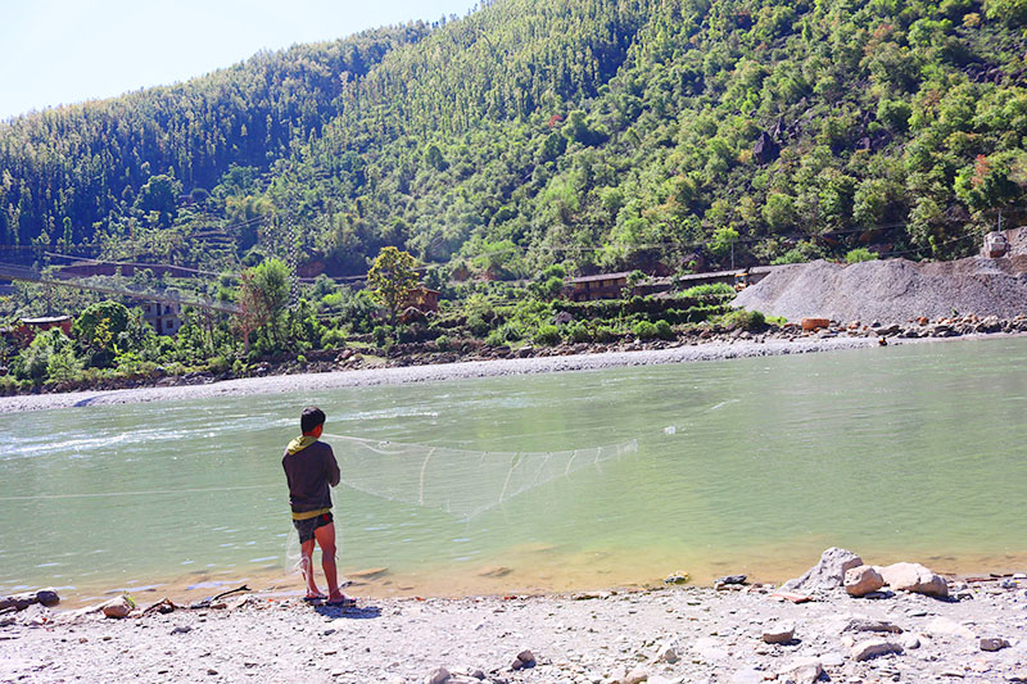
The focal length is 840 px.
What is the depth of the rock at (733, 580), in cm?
778.5
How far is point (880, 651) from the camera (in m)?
5.203
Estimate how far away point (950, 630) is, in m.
5.598
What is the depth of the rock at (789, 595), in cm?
672.5
